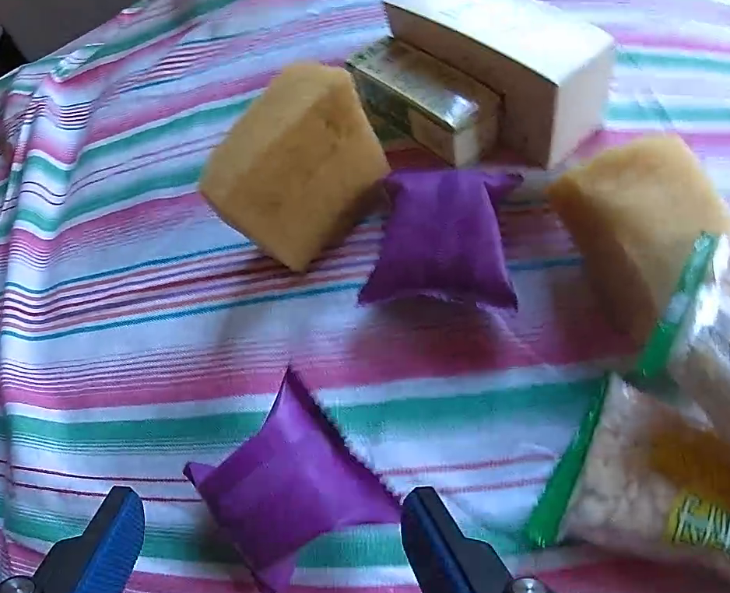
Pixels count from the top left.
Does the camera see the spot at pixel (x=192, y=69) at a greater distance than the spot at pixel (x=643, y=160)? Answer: Yes
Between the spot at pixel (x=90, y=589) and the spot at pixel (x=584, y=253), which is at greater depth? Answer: The spot at pixel (x=584, y=253)
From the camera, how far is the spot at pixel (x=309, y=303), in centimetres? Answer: 18.6 cm
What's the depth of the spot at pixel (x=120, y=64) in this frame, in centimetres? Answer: 31.1 cm
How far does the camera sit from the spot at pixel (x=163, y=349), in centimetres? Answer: 18.8 cm
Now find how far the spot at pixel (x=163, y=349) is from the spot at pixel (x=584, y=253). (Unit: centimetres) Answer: 17.2 cm
